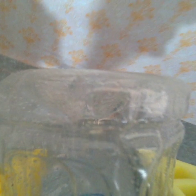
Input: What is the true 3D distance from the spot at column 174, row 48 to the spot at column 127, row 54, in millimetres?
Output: 114 mm
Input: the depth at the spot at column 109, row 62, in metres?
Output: 0.474 m
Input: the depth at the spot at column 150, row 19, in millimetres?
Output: 361 mm
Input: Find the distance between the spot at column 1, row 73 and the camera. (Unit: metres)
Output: 0.435 m
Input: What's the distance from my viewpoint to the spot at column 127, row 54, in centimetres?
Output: 44.7 cm
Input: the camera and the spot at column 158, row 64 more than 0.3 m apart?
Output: yep
